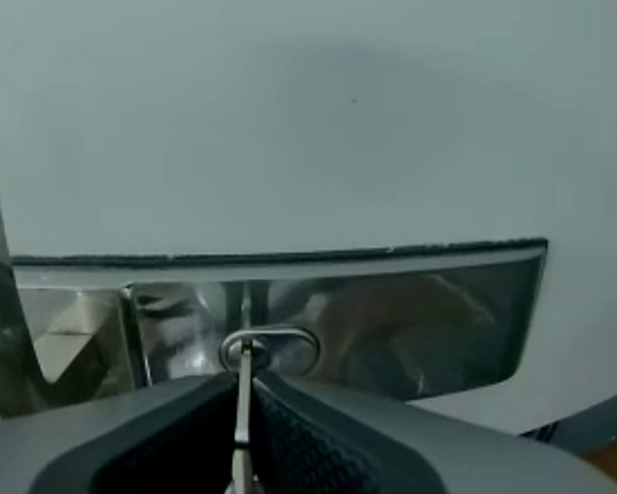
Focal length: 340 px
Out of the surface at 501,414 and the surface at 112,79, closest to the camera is the surface at 112,79.
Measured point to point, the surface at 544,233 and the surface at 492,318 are 4.6 cm apart.
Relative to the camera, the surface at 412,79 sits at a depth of 11.8 cm.
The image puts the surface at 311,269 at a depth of 13.1 cm.
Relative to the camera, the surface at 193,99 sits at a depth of 10.7 cm.
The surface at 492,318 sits 15.4 cm from the camera.
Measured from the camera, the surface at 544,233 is 14.7 cm away.
